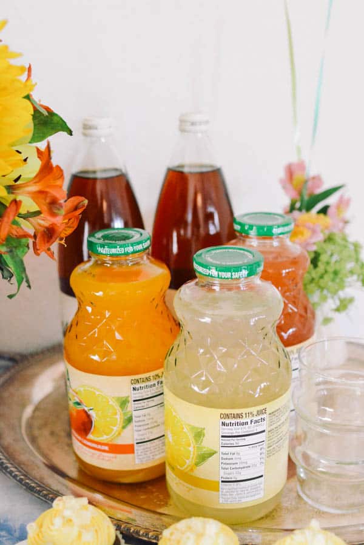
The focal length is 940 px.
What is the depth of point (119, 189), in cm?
89.5
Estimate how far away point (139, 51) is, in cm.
95.5
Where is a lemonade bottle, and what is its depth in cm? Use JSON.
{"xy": [227, 391], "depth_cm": 72.8}
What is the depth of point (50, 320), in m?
1.03
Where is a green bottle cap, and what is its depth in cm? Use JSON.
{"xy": [227, 262], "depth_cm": 71.8}
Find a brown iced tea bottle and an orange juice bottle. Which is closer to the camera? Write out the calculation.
Brown iced tea bottle: pixel (102, 202), depth ~ 88.4 cm
Orange juice bottle: pixel (119, 357), depth ~ 76.8 cm
Comparison: 76.8 < 88.4
Answer: orange juice bottle
